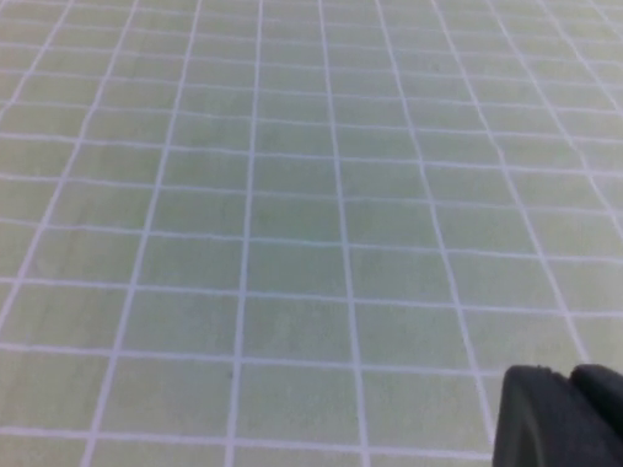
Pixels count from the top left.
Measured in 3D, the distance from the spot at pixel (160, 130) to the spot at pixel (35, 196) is 0.088 m.
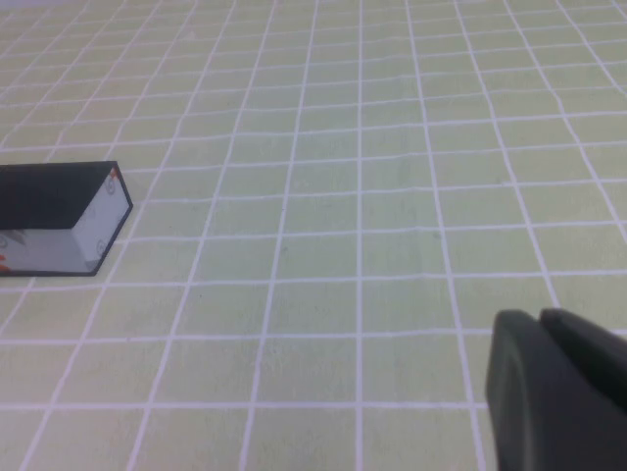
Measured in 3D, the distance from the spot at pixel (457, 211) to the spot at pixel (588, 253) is 0.075 m.
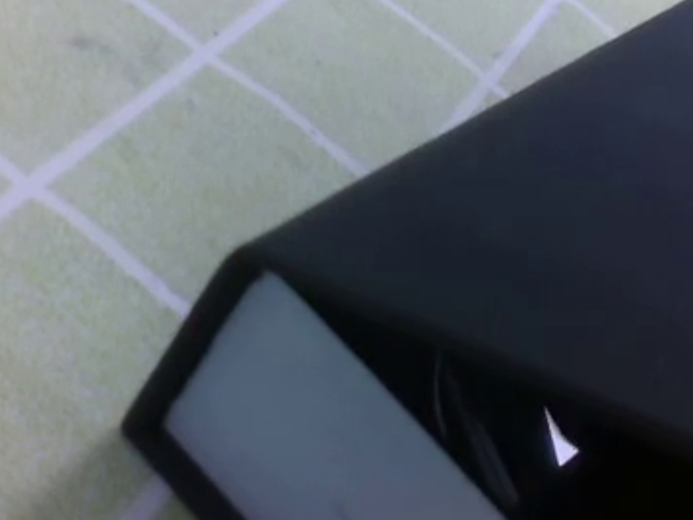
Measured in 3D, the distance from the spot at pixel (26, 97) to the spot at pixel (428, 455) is 0.086 m.
